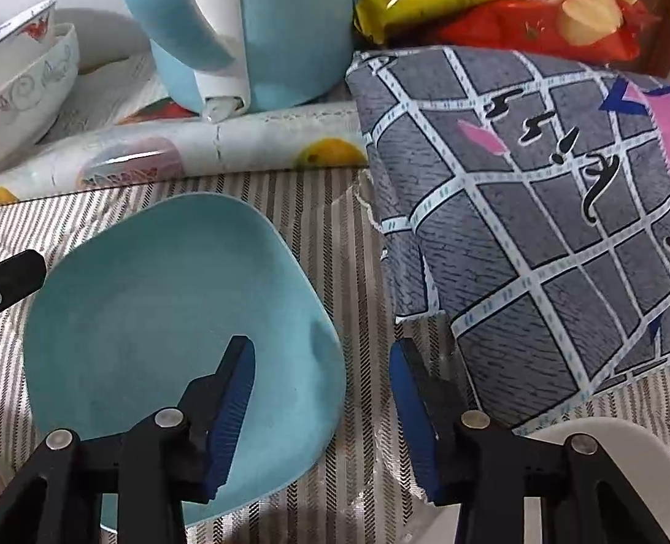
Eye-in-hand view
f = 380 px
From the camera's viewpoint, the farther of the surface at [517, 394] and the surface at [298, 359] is the surface at [298, 359].
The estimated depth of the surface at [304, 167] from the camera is 20.6cm.
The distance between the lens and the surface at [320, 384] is 13.8cm.
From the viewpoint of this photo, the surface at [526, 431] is 10.2cm away.
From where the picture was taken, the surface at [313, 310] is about 14.4cm away.
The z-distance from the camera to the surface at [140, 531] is 4.5cm.
